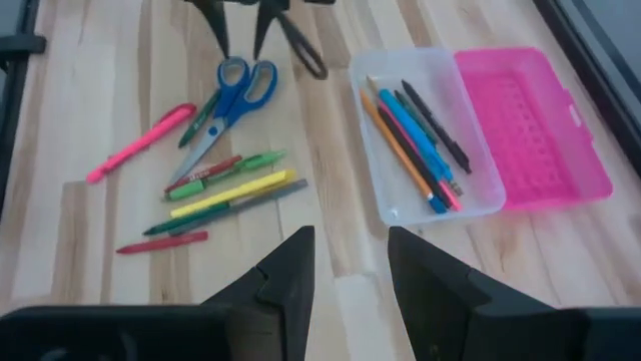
Question for the scene: gripper goes 600 millimetres ahead in its facing direction — is the blue-handled scissors at pixel [238, 101] still beyond it?
no

gripper to the blue-handled scissors at pixel [238, 101]: go left or go right?
left

Based on the wrist camera, what up or down move of the end effector aligns it with the blue-handled scissors at pixel [238, 101]?
up: 10 millimetres

